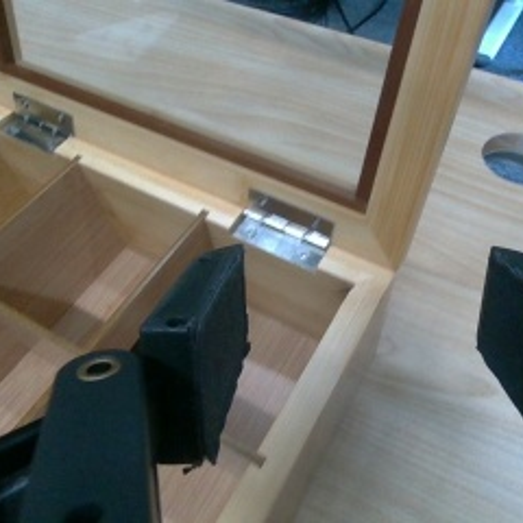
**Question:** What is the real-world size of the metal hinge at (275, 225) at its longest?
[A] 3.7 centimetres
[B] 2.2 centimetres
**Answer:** [A]

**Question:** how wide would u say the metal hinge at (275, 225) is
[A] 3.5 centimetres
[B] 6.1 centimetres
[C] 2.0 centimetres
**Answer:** [C]

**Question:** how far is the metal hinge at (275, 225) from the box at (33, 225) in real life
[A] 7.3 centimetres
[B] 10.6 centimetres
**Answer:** [B]

